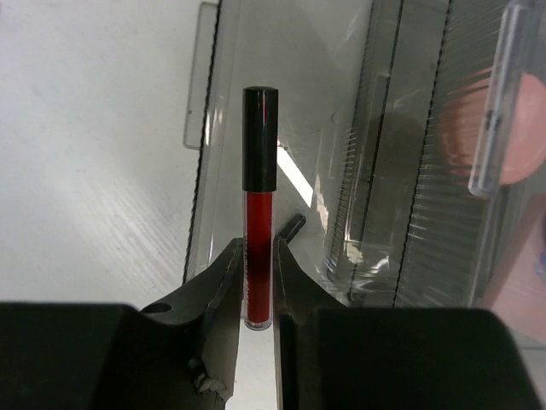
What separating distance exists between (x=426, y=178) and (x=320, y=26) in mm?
164

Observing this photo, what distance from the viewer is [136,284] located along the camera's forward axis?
0.263 meters

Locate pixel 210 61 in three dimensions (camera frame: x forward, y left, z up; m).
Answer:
(0.254, 0.048, 0.114)

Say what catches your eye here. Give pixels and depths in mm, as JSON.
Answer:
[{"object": "red tube", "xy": [258, 213], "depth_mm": 130}]

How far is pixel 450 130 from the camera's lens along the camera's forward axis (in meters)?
0.157

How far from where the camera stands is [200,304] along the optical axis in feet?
0.254

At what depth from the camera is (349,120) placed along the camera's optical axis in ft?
0.905

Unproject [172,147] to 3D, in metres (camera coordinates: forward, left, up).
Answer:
(0.256, 0.077, 0.048)

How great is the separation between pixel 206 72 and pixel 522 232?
0.756ft

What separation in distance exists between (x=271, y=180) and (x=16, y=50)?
23.0 cm

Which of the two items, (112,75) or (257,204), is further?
(112,75)

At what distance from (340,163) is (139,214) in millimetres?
167

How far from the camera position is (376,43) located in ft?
0.758

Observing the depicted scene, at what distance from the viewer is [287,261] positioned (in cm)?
11.3

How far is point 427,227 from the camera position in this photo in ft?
0.538

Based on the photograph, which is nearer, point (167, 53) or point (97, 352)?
point (97, 352)

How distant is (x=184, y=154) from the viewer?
10.17 inches

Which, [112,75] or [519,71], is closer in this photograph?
[519,71]
